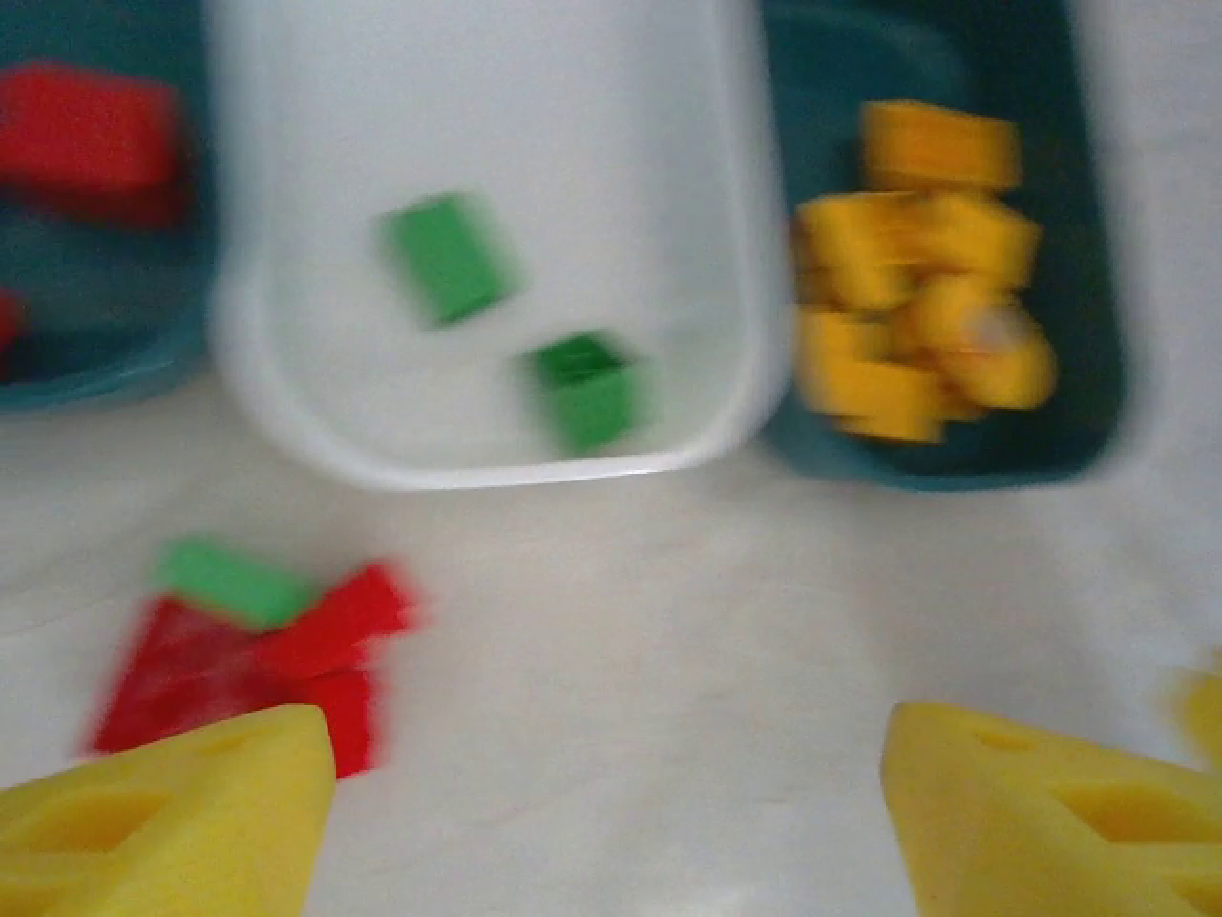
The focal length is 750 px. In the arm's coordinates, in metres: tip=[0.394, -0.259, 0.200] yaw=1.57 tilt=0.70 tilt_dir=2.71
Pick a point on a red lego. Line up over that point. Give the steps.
Red lego: at (371, 606)
Where the gripper would land: (430, 648)
Gap right in the image ≈ -0.022 m
Gap up in the image ≈ 0.015 m
Image right, in the arm's axes = (cos(yaw), sin(yaw)) = (cos(1.57), sin(1.57)) = (0.001, 1.000)
Image up, in the arm's axes = (-sin(yaw), cos(yaw)) = (-1.000, 0.001)
Move = gap right × image right + gap up × image up = -0.022 × (0.001, 1.000) + 0.015 × (-1.000, 0.001) = (-0.015, -0.022) m
Goal = tip + move = (0.394, -0.259) + (-0.015, -0.022) = (0.379, -0.281) m
Length of the move = √((-0.015)² + (-0.022)²) = 0.027 m
Lined up before moving (within 0.02 m)? 0.027 ≥ 0.02, so no
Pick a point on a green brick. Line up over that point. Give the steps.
Green brick: at (260, 597)
Where the gripper would land: (430, 648)
Gap right in the image ≈ -0.053 m
Gap up in the image ≈ 0.018 m
Image right, in the arm's axes = (cos(yaw), sin(yaw)) = (cos(1.57), sin(1.57)) = (0.001, 1.000)
Image up, in the arm's axes = (-sin(yaw), cos(yaw)) = (-1.000, 0.001)
Move = gap right × image right + gap up × image up = -0.053 × (0.001, 1.000) + 0.018 × (-1.000, 0.001) = (-0.018, -0.053) m
Goal = tip + move = (0.394, -0.259) + (-0.018, -0.053) = (0.376, -0.312) m
Length of the move = √((-0.018)² + (-0.053)²) = 0.056 m
Lined up before moving (within 0.02 m)? 0.056 ≥ 0.02, so no
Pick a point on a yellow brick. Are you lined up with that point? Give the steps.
Yellow brick: at (923, 144)
Where the gripper would land: (430, 648)
Gap right in the image ≈ 0.204 m
Gap up in the image ≈ 0.212 m
Image right, in the arm's axes = (cos(yaw), sin(yaw)) = (cos(1.57), sin(1.57)) = (0.001, 1.000)
Image up, in the arm's axes = (-sin(yaw), cos(yaw)) = (-1.000, 0.001)
Move = gap right × image right + gap up × image up = 0.204 × (0.001, 1.000) + 0.212 × (-1.000, 0.001) = (-0.212, 0.204) m
Goal = tip + move = (0.394, -0.259) + (-0.212, 0.204) = (0.182, -0.055) m
Length of the move = √((-0.212)² + 0.204²) = 0.294 m
Lined up (within 0.02 m)? 0.294 ≥ 0.02, so no
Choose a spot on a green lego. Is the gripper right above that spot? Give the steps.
Green lego: at (587, 381)
Where the gripper would land: (430, 648)
Gap right in the image ≈ 0.047 m
Gap up in the image ≈ 0.091 m
Image right, in the arm's axes = (cos(yaw), sin(yaw)) = (cos(1.57), sin(1.57)) = (0.001, 1.000)
Image up, in the arm's axes = (-sin(yaw), cos(yaw)) = (-1.000, 0.001)
Move = gap right × image right + gap up × image up = 0.047 × (0.001, 1.000) + 0.091 × (-1.000, 0.001) = (-0.091, 0.047) m
Goal = tip + move = (0.394, -0.259) + (-0.091, 0.047) = (0.303, -0.212) m
Length of the move = √((-0.091)² + 0.047²) = 0.102 m
Lined up (within 0.02 m)? 0.102 ≥ 0.02, so no
